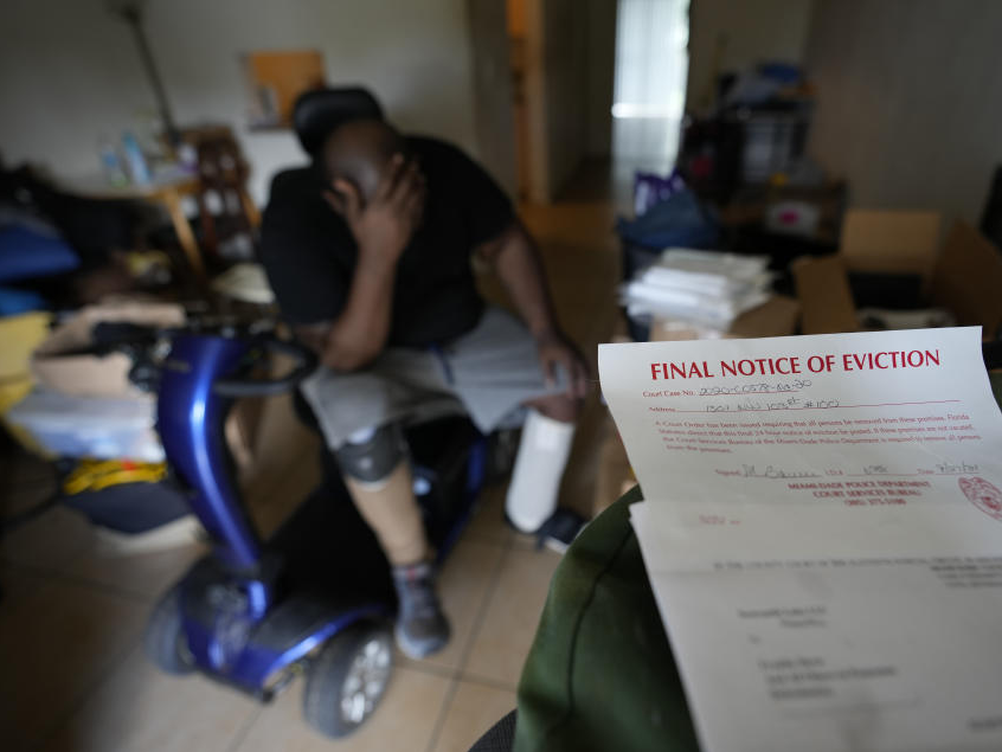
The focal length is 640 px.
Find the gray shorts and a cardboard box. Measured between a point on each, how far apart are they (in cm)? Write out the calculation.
Gray shorts: at (434, 383), depth ≈ 152.6 cm
Cardboard box: at (912, 254), depth ≈ 154.6 cm
Difference in the image plane ≈ 119.4 cm
Depth difference = 154.6 - 152.6 = 2.0 cm
Total distance = √(difference in the image plane² + depth difference²) = √(119.4² + 2.0²) = 119.4 cm
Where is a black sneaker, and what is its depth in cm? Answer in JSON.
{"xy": [419, 611], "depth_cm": 145.0}
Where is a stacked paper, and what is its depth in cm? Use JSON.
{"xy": [699, 287], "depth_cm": 139.0}
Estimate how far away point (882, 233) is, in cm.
154.1
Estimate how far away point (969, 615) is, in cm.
48.4
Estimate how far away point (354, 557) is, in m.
1.529
